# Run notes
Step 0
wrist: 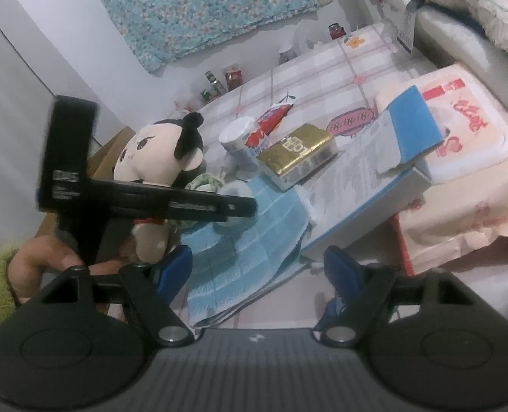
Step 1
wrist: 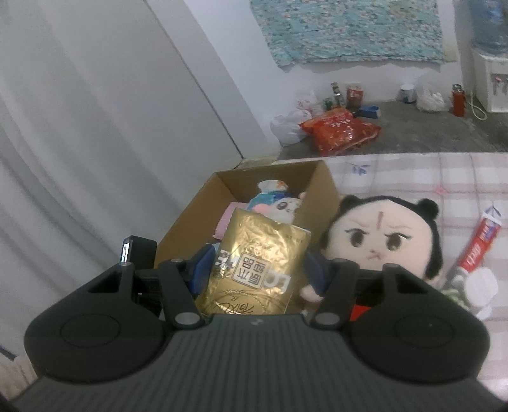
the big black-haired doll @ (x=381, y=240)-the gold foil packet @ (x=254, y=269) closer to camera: the gold foil packet
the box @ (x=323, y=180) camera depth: 14.5 in
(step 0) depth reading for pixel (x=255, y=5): 55.8 in
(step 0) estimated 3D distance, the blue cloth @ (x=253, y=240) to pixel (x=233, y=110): 13.2 in
